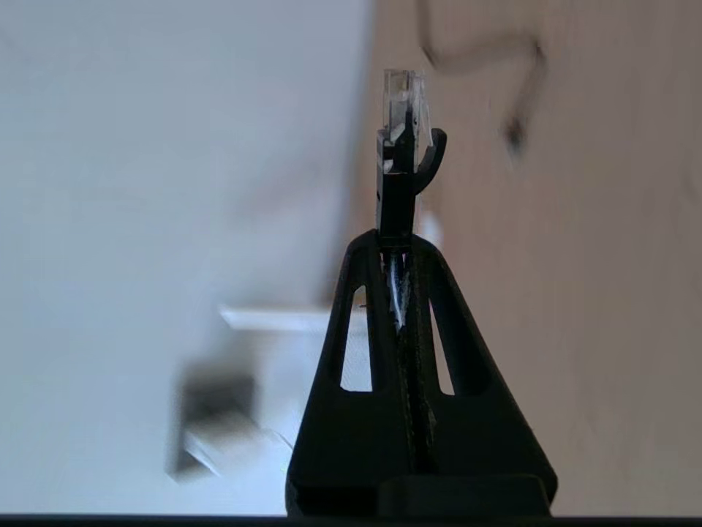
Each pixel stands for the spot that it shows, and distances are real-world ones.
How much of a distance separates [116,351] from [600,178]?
0.419 metres

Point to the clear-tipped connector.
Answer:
(402, 110)

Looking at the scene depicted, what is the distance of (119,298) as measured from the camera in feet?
1.264

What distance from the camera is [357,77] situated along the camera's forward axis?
55.4 centimetres

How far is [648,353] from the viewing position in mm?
363

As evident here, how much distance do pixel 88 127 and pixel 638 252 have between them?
1.402 ft

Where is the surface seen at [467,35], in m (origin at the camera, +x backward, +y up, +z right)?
(-0.468, 0.222, 0.114)

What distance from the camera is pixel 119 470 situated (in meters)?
0.403

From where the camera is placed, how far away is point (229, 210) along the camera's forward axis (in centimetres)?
45.3

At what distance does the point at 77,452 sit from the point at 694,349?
47.6cm

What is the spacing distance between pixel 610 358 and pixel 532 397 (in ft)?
0.245

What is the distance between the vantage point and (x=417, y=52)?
50.5 centimetres

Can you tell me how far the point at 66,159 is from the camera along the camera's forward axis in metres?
0.346

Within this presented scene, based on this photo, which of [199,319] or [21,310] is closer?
[21,310]

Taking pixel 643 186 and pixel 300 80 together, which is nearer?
pixel 643 186

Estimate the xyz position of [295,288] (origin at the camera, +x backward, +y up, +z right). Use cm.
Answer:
(-52.7, -2.7, -6.2)

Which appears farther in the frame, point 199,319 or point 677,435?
point 199,319

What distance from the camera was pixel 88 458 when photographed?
1.255 ft
